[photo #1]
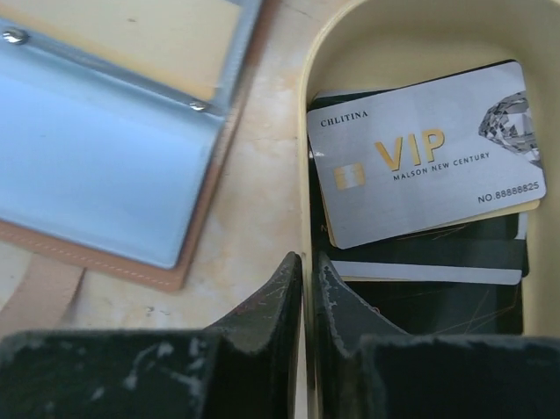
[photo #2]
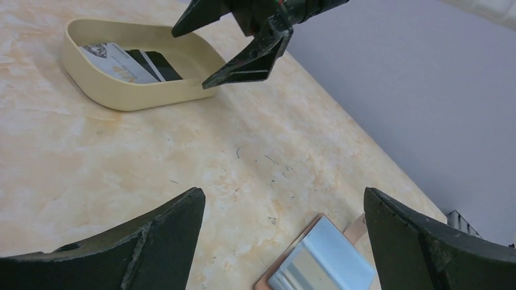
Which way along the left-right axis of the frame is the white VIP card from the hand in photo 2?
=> Left
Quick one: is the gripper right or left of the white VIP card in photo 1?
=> Left
